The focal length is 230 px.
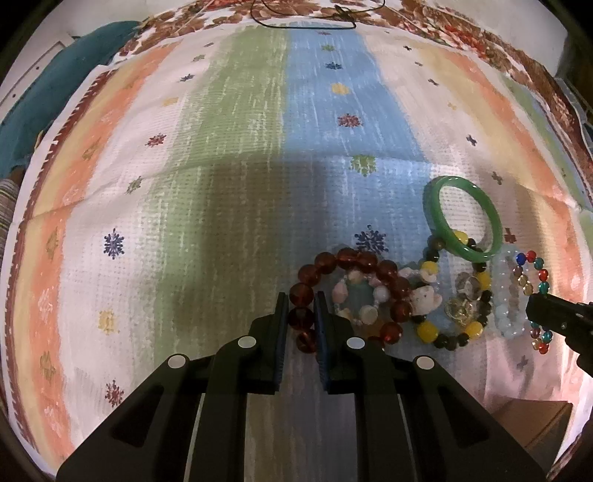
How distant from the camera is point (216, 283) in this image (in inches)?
5.11

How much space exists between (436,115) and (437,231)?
0.146m

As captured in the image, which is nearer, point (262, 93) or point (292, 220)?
point (292, 220)

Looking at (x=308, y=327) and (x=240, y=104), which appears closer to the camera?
(x=308, y=327)

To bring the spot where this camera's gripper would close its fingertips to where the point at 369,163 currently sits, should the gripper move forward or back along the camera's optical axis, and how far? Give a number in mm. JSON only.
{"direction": "forward", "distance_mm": 25}

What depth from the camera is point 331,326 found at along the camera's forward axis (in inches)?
3.47

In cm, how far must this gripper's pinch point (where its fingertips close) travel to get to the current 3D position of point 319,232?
4.6

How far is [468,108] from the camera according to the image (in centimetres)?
19.6

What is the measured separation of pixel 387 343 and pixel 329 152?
0.454 feet

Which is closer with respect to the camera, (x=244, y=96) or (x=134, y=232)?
(x=134, y=232)

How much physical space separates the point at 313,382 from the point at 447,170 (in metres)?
0.189

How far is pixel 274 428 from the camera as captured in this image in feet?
0.325

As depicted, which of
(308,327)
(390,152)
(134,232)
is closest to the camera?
(308,327)

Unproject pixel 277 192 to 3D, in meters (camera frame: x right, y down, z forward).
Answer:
(-0.016, -0.035, 0.150)

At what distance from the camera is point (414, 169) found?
0.156 meters

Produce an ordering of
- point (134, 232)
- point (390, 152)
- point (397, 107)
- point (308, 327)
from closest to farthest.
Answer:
point (308, 327) → point (134, 232) → point (390, 152) → point (397, 107)

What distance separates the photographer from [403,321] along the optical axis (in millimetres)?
115

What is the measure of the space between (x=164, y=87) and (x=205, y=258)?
0.841 feet

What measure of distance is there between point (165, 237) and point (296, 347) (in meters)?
0.113

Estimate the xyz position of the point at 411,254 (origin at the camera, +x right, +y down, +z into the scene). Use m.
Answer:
(0.073, 0.007, 0.137)

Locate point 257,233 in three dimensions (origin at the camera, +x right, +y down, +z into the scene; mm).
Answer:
(-27, -7, 142)

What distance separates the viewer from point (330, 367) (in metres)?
0.069

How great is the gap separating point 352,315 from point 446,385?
7.7 cm

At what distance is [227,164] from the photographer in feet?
0.512

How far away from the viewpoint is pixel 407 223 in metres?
0.143

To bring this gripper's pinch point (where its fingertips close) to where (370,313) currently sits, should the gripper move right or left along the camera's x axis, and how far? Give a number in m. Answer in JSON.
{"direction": "right", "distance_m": 0.042}

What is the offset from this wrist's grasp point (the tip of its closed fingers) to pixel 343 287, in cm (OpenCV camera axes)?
(2.5, -1.0, 0.0)
